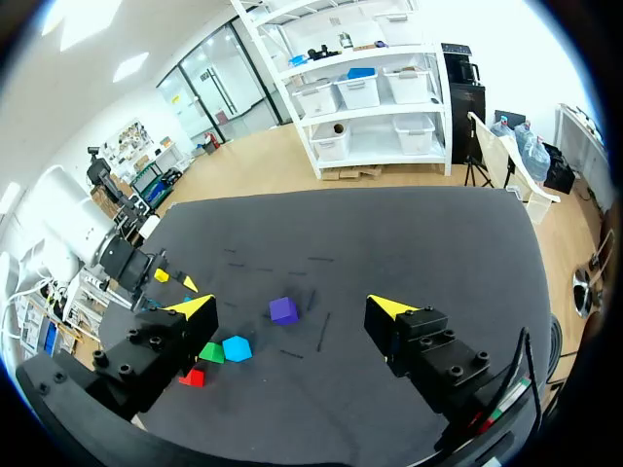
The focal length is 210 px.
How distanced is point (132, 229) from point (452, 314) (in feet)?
13.710

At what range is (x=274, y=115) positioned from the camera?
11.344 ft

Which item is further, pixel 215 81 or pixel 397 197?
pixel 215 81

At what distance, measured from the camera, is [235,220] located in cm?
51.5

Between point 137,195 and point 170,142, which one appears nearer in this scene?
point 137,195

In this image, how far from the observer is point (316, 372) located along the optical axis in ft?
0.707

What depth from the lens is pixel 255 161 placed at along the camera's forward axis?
2.724 metres

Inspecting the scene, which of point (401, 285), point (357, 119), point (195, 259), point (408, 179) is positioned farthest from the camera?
point (357, 119)

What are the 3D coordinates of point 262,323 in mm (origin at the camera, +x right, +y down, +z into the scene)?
(-55, 153, 295)

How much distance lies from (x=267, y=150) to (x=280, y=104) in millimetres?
1177

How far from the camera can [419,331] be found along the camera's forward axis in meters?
0.061

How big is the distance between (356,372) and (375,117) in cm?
199.9

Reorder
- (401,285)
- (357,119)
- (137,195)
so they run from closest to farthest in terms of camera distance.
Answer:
(401,285) < (357,119) < (137,195)

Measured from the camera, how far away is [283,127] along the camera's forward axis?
3335mm

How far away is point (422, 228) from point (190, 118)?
214.25 inches

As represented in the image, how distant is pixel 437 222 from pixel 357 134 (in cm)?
176.5

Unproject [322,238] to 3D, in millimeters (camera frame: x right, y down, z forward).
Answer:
(45, 23, 367)

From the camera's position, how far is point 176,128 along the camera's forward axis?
422.9 centimetres

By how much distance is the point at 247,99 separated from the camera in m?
3.450

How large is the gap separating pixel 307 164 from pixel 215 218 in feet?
5.568

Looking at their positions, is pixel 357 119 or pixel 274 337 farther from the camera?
pixel 357 119

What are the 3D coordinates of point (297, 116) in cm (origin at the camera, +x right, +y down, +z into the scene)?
(-0.2, -84.2, 142.0)

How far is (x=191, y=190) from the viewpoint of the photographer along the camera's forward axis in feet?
10.225
